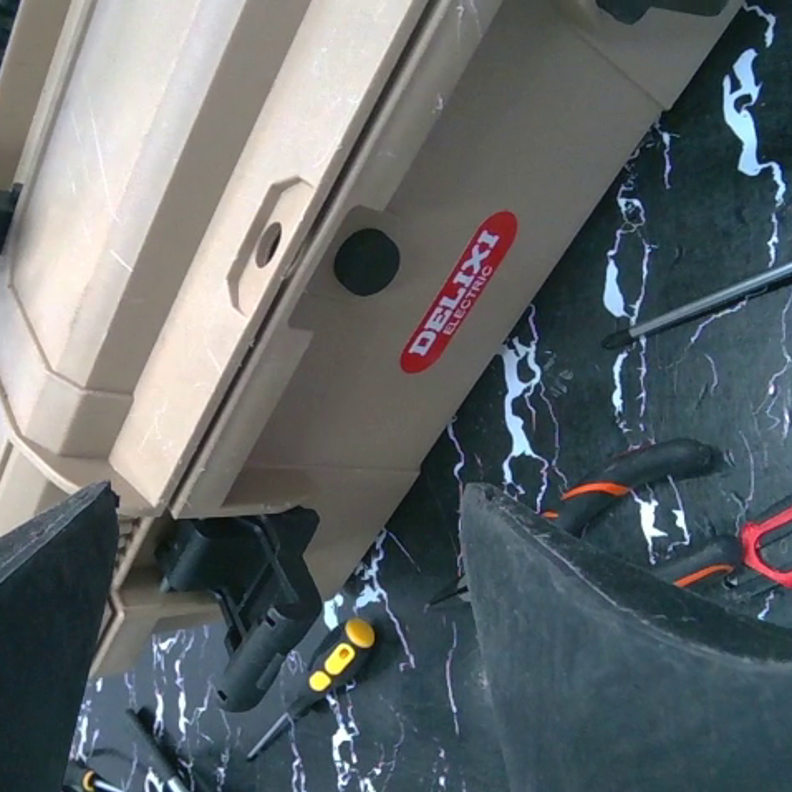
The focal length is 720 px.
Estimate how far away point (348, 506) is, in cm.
36.1
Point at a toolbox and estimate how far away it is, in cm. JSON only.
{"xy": [312, 173], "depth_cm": 20.3}
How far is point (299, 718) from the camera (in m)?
0.441
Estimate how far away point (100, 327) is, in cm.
23.0
